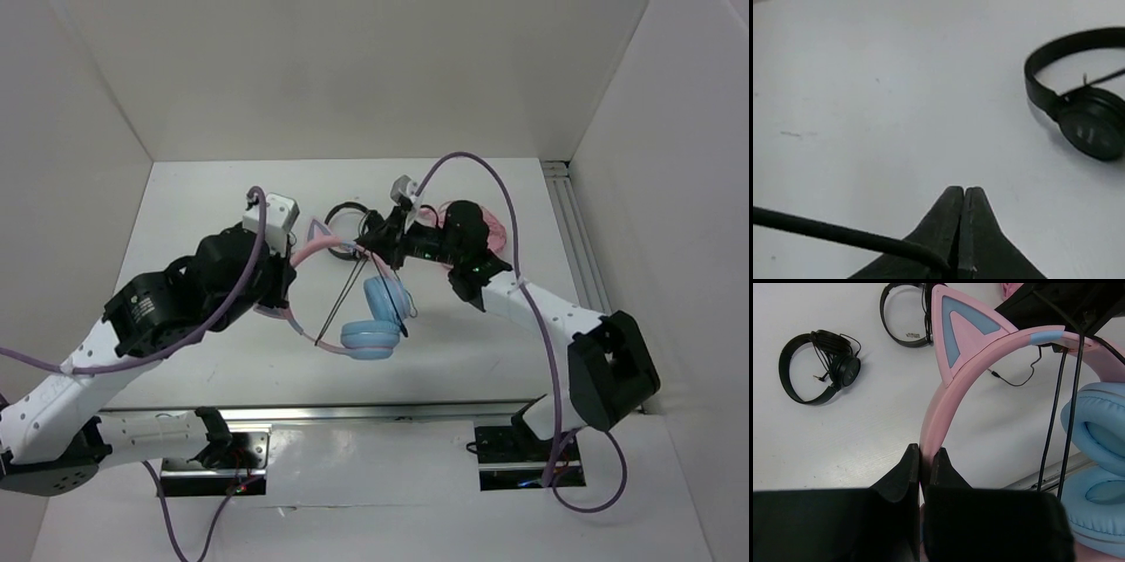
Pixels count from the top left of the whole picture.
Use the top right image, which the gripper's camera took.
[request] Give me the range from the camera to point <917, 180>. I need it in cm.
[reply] 48.1
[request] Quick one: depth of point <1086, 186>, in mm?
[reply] 443
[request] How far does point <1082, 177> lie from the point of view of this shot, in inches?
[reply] 17.7
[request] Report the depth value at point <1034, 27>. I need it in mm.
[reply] 588
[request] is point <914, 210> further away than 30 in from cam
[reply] nope
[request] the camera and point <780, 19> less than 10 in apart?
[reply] nope
